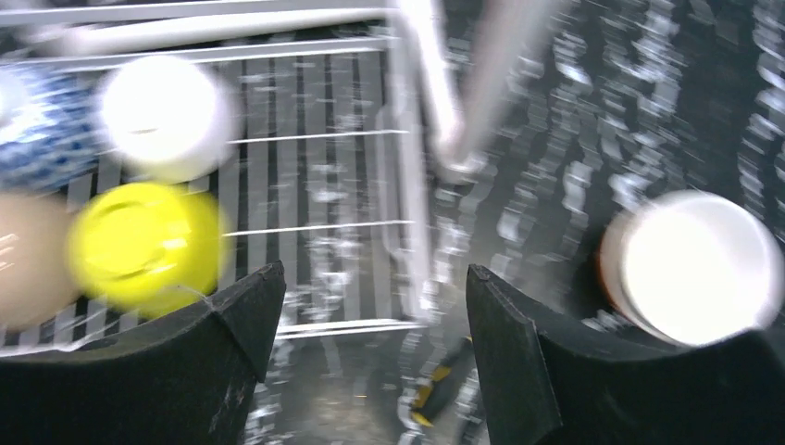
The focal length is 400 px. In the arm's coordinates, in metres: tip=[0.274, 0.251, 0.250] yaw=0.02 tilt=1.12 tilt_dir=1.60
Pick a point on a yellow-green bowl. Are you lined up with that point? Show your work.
Yellow-green bowl: pixel (147, 247)
Spot straight below the gripper: (387, 306)
Error right in the image ≈ -0.170 m
Error up in the image ≈ 0.038 m
Image right, in the arm's axes = (cos(yaw), sin(yaw)) = (cos(0.02), sin(0.02)) = (1.000, 0.020)
Image up, in the arm's axes = (-sin(yaw), cos(yaw)) = (-0.020, 1.000)
Move = error right × image right + error up × image up = -0.170 × (1.000, 0.020) + 0.038 × (-0.020, 1.000) = (-0.171, 0.035) m
Target = tip + move = (0.274, 0.251) + (-0.171, 0.035) = (0.103, 0.286) m
Length of the move = √((-0.171)² + 0.035²) = 0.175 m
Lined up (within 0.02 m)? 0.175 ≥ 0.02, so no
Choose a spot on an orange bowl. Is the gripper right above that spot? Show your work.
Orange bowl: pixel (700, 263)
Spot straight below the gripper: (387, 306)
Error right in the image ≈ 0.249 m
Error up in the image ≈ 0.025 m
Image right, in the arm's axes = (cos(yaw), sin(yaw)) = (cos(0.02), sin(0.02)) = (1.000, 0.020)
Image up, in the arm's axes = (-sin(yaw), cos(yaw)) = (-0.020, 1.000)
Move = error right × image right + error up × image up = 0.249 × (1.000, 0.020) + 0.025 × (-0.020, 1.000) = (0.248, 0.030) m
Target = tip + move = (0.274, 0.251) + (0.248, 0.030) = (0.522, 0.281) m
Length of the move = √(0.248² + 0.030²) = 0.250 m
Lined up (within 0.02 m)? 0.250 ≥ 0.02, so no
